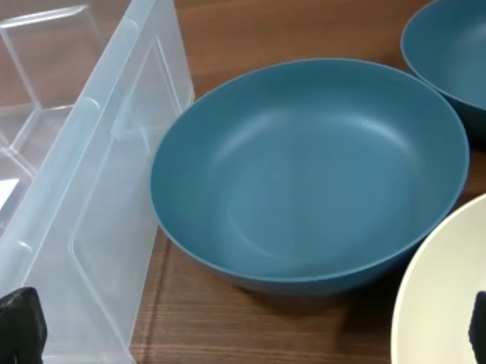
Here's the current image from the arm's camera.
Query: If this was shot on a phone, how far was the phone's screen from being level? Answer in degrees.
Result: 45
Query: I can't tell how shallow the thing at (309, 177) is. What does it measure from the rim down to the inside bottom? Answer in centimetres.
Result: 5
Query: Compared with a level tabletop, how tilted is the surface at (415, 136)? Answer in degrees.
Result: 58
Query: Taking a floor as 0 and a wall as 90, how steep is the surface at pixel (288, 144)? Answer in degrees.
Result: 16
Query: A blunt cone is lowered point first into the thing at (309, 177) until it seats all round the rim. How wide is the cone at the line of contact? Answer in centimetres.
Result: 19
